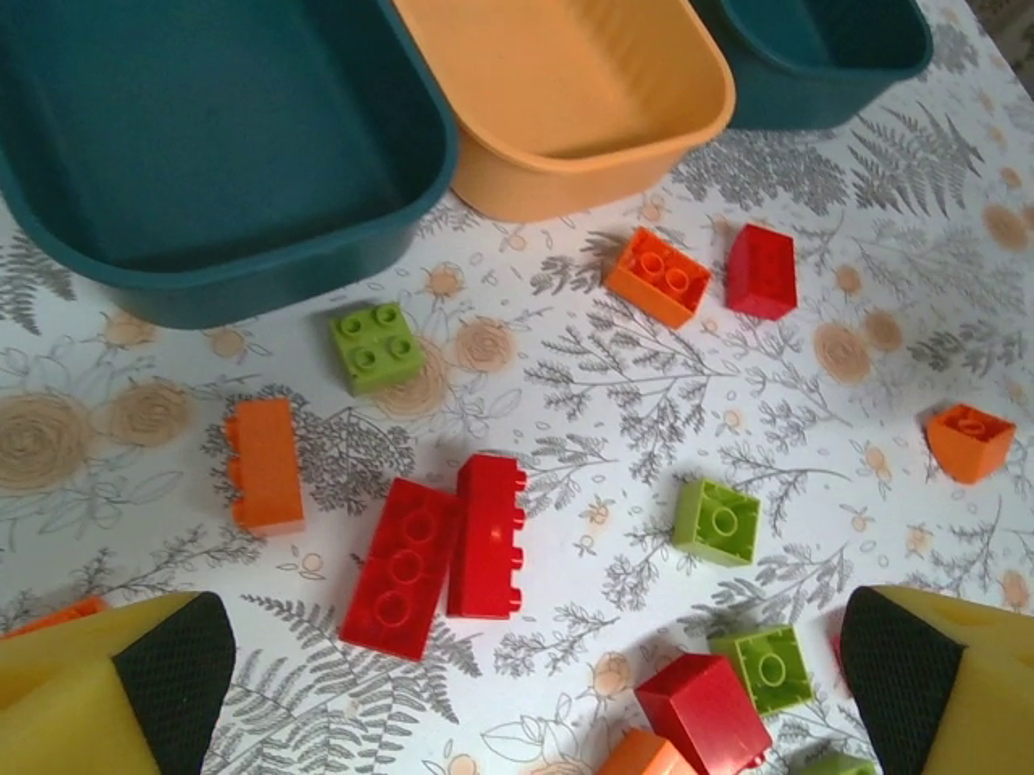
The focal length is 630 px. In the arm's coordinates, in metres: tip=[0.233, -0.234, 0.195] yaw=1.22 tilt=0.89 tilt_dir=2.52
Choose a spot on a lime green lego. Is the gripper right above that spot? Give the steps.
Lime green lego: at (382, 354)
Going straight down, the gripper lands at: (402, 640)
Error right in the picture ≈ -0.015 m
Error up in the picture ≈ 0.115 m
Picture right, in the arm's axes = (cos(yaw), sin(yaw)) = (cos(1.22), sin(1.22)) = (0.344, 0.939)
Picture up, in the arm's axes = (-sin(yaw), cos(yaw)) = (-0.939, 0.344)
Move = error right · picture right + error up · picture up = -0.015 · (0.344, 0.939) + 0.115 · (-0.939, 0.344) = (-0.113, 0.025) m
Target = tip + move = (0.233, -0.234) + (-0.113, 0.025) = (0.120, -0.209) m
Distance to move = √((-0.113)² + 0.025²) = 0.116 m
Lined up (within 0.02 m)? 0.116 ≥ 0.02, so no
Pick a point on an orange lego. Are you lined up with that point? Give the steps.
Orange lego: at (658, 278)
Going straight down, the gripper lands at: (402, 640)
Error right in the picture ≈ 0.124 m
Error up in the picture ≈ 0.177 m
Picture right, in the arm's axes = (cos(yaw), sin(yaw)) = (cos(1.22), sin(1.22)) = (0.344, 0.939)
Picture up, in the arm's axes = (-sin(yaw), cos(yaw)) = (-0.939, 0.344)
Move = error right · picture right + error up · picture up = 0.124 · (0.344, 0.939) + 0.177 · (-0.939, 0.344) = (-0.124, 0.177) m
Target = tip + move = (0.233, -0.234) + (-0.124, 0.177) = (0.109, -0.057) m
Distance to move = √((-0.124)² + 0.177²) = 0.216 m
Lined up (within 0.02 m)? 0.216 ≥ 0.02, so no
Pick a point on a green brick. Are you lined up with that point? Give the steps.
Green brick: at (766, 657)
Going straight down, the gripper lands at: (402, 640)
Error right in the picture ≈ 0.160 m
Error up in the picture ≈ -0.009 m
Picture right, in the arm's axes = (cos(yaw), sin(yaw)) = (cos(1.22), sin(1.22)) = (0.344, 0.939)
Picture up, in the arm's axes = (-sin(yaw), cos(yaw)) = (-0.939, 0.344)
Move = error right · picture right + error up · picture up = 0.160 · (0.344, 0.939) + (-0.009) · (-0.939, 0.344) = (0.063, 0.147) m
Target = tip + move = (0.233, -0.234) + (0.063, 0.147) = (0.296, -0.087) m
Distance to move = √(0.063² + 0.147²) = 0.160 m
Lined up (within 0.02 m)? 0.160 ≥ 0.02, so no
